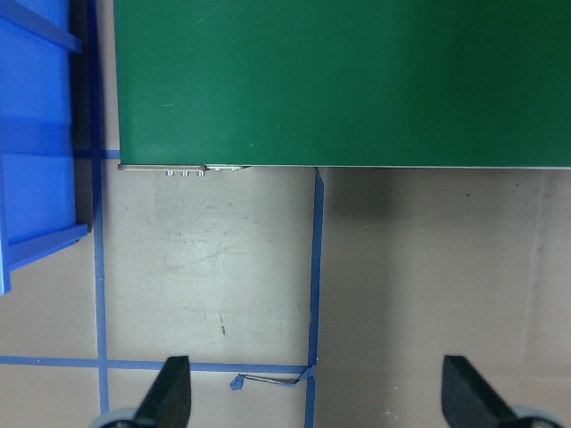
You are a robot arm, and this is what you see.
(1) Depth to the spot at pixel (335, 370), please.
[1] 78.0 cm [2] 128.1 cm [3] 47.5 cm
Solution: [3] 47.5 cm
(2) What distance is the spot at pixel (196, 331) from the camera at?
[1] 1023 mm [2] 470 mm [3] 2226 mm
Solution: [2] 470 mm
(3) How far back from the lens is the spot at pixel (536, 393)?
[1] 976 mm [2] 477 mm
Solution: [2] 477 mm
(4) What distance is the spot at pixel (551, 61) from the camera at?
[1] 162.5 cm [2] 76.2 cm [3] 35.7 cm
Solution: [3] 35.7 cm
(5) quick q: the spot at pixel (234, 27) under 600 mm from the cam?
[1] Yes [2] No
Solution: [1] Yes
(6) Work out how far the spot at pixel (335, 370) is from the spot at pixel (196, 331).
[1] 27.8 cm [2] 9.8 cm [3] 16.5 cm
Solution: [3] 16.5 cm
